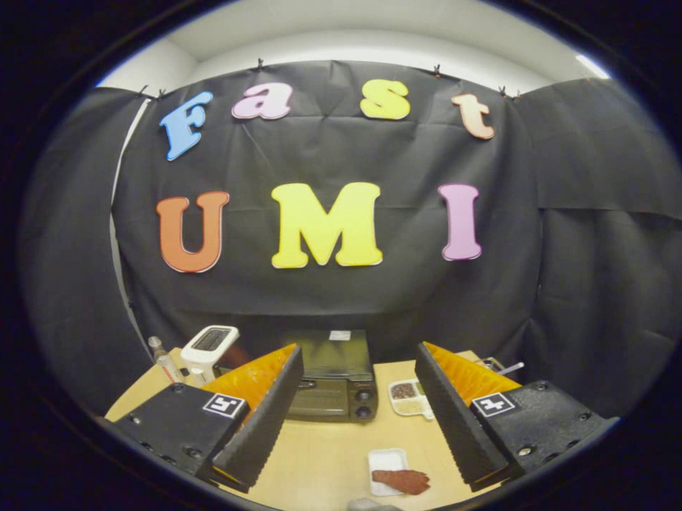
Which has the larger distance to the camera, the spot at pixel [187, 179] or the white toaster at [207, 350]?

the spot at pixel [187, 179]

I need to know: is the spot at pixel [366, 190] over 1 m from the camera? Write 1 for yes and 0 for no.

0

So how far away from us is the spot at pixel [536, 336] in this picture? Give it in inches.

25.0 in

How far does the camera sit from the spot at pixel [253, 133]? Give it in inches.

25.4 in

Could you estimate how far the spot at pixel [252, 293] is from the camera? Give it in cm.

68.9 cm

